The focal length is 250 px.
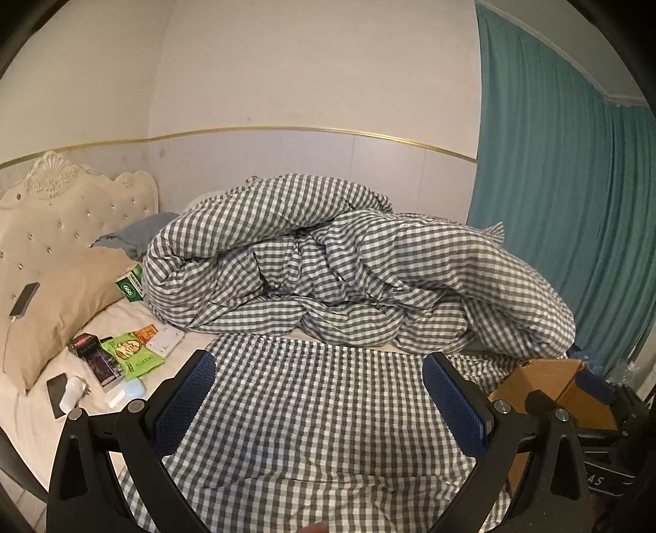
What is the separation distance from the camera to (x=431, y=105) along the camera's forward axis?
103.3cm

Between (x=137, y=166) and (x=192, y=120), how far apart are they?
0.47 meters

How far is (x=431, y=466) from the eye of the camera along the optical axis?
1.057 ft

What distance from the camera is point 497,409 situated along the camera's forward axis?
0.208ft

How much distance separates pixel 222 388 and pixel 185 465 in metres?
0.19

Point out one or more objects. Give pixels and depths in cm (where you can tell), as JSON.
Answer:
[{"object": "white charger", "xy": [70, 395]}, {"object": "dark box", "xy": [84, 343]}, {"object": "tufted headboard", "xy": [61, 205]}, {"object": "open cardboard box", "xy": [549, 383]}, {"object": "phone", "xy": [25, 299]}, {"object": "bunched checked duvet", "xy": [349, 267], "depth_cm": 56.0}]

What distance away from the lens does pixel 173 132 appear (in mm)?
1206

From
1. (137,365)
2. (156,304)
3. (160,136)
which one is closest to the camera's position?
(137,365)

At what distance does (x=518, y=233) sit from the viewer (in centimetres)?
132.9

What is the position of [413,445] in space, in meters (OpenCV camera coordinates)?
(0.172, 0.300, 0.367)

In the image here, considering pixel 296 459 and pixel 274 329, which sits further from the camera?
pixel 274 329

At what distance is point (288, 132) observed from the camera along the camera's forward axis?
47.03 inches

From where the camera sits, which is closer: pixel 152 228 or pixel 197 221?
pixel 197 221

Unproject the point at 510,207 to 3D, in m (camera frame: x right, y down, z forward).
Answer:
(1.256, -0.481, 1.255)

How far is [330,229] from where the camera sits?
1.999ft

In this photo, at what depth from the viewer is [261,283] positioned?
0.63 m

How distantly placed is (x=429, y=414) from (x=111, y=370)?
0.70 meters

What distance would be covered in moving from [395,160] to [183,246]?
45.83 inches
